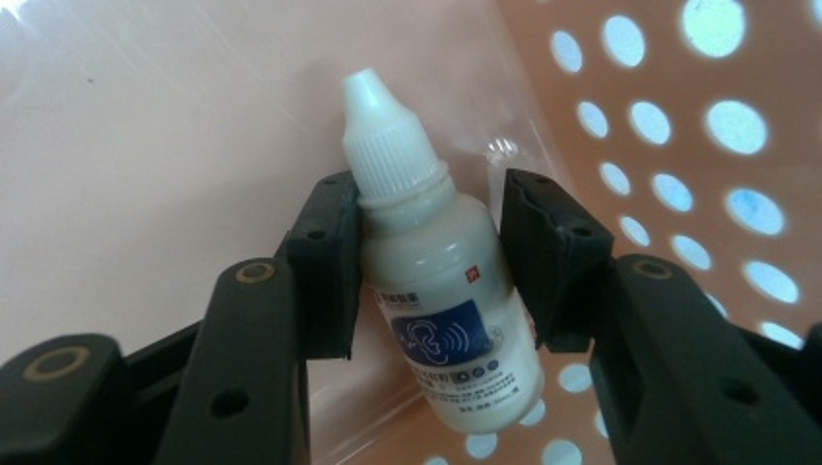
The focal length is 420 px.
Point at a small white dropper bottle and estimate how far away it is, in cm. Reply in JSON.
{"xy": [437, 291], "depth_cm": 8.6}
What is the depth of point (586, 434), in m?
0.098
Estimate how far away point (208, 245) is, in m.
0.101
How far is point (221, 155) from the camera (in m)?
0.095
